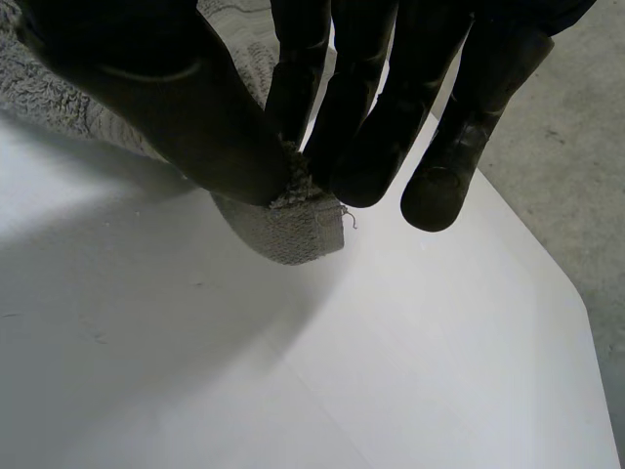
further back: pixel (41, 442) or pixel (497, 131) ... Pixel (497, 131)
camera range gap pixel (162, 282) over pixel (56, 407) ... 1.7 inches
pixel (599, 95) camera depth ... 20.1 inches
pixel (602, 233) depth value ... 22.3 inches
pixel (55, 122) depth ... 6.0 inches
